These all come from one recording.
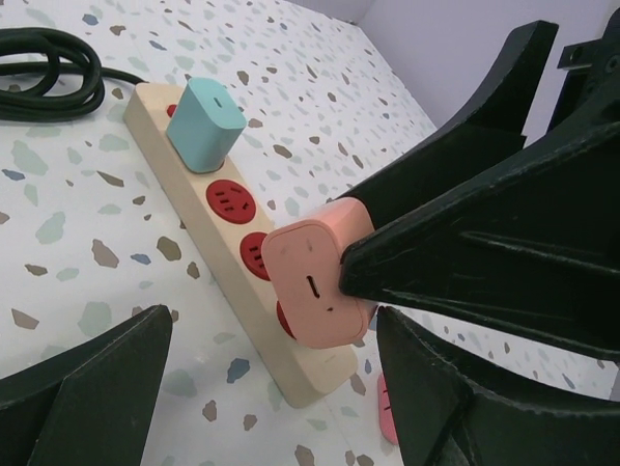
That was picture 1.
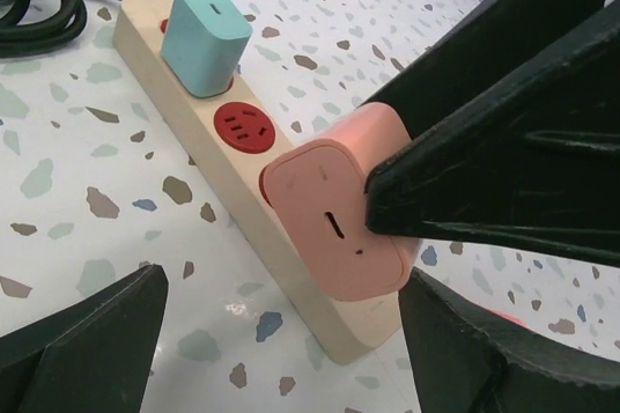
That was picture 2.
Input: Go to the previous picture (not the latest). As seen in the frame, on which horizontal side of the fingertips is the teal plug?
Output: left
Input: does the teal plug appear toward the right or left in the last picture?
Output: left
